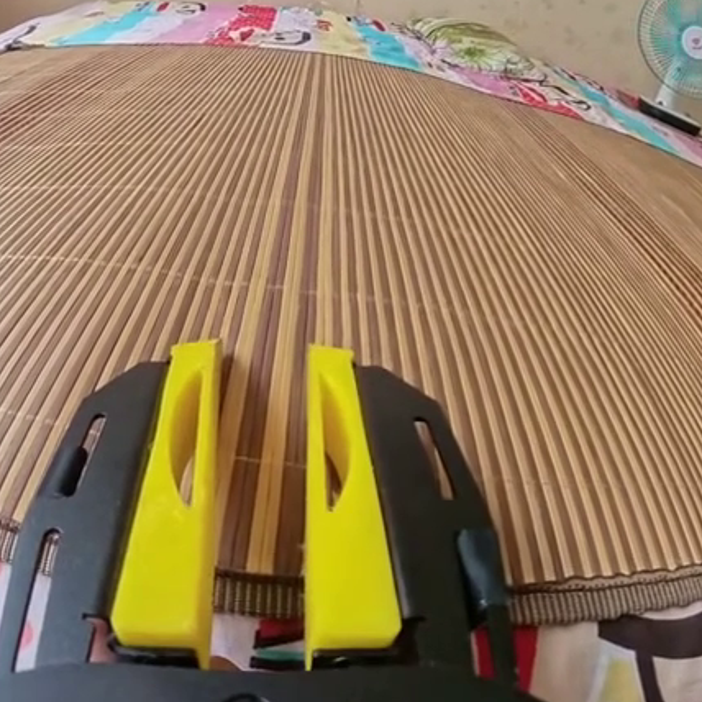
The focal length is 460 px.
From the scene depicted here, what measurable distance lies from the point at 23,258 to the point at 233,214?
0.122 metres

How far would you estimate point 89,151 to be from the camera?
1.003ft

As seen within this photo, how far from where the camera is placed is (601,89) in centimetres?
129.3

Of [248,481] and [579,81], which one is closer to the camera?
[248,481]

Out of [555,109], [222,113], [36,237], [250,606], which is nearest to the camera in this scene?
[250,606]

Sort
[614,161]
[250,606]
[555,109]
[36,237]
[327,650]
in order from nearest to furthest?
[327,650] → [250,606] → [36,237] → [614,161] → [555,109]

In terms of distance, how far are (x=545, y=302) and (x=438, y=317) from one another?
79 millimetres

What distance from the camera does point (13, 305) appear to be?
17.0cm

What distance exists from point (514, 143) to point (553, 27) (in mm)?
1257

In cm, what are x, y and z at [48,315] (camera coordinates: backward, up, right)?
(-17.0, 1.6, -12.9)

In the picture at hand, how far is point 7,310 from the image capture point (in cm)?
16.8

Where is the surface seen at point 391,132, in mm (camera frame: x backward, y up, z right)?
(-442, 221, 46)

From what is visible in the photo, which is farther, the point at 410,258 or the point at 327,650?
the point at 410,258

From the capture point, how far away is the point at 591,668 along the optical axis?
113 mm

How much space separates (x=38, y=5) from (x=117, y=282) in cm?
181.1

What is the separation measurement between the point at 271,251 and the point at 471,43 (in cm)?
121.4

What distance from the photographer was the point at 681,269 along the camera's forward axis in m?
0.365

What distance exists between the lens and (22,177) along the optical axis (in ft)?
0.855

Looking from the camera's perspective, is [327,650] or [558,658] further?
[558,658]

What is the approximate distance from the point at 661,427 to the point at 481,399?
10.1 centimetres

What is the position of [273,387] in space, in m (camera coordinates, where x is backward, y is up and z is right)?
(-0.168, -0.014, -0.028)

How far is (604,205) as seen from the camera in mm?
432

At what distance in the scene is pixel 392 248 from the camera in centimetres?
26.2
